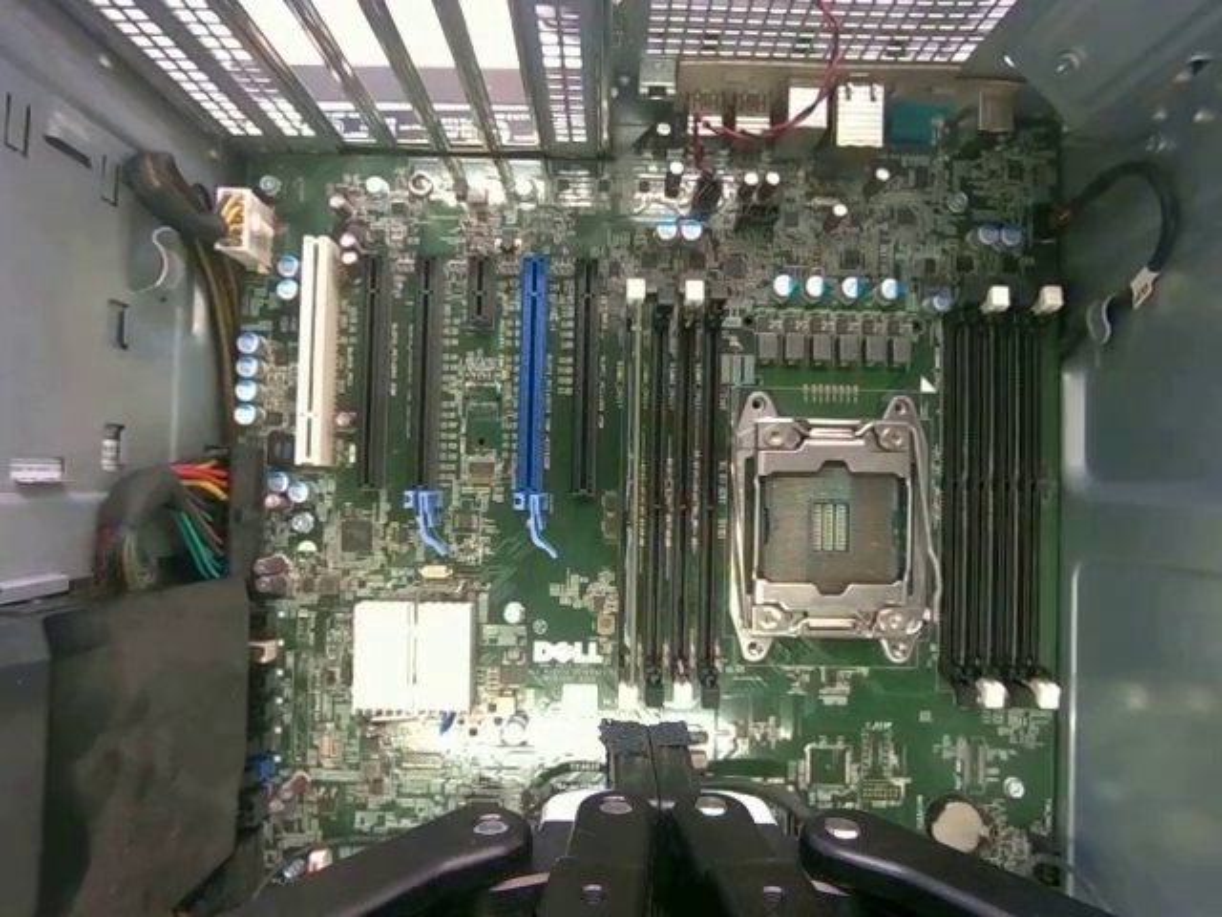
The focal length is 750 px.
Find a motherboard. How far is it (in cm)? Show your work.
Location: (652, 438)
Edges: (266, 497), (1056, 497)
Size in the image = 1056 - 266 = 790 px
Actual size ≈ 30.9 cm
Depth = focal length * actual size / size in the image = 750 * 30.9 / 790 = 29.3 cm
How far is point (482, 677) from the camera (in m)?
0.294
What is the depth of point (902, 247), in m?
0.300
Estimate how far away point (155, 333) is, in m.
0.256
